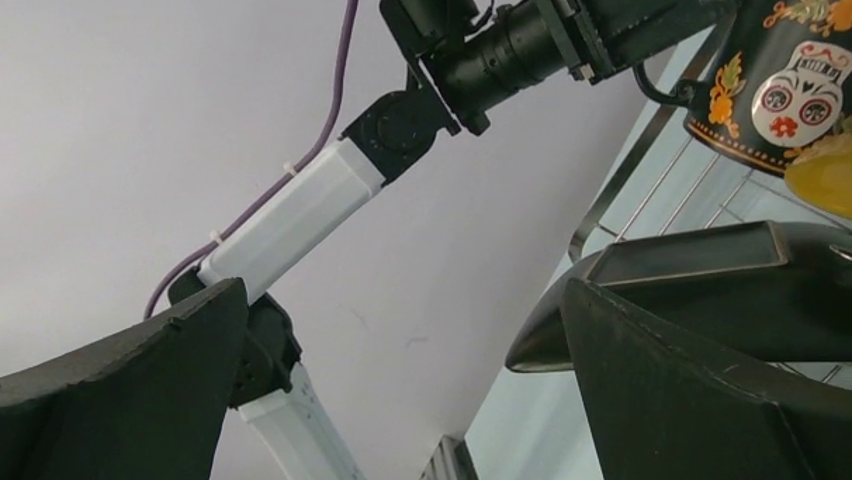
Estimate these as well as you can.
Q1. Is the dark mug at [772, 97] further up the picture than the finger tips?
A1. yes

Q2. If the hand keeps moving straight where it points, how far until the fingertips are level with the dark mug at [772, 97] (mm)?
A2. 174mm

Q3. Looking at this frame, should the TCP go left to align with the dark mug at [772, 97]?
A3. no

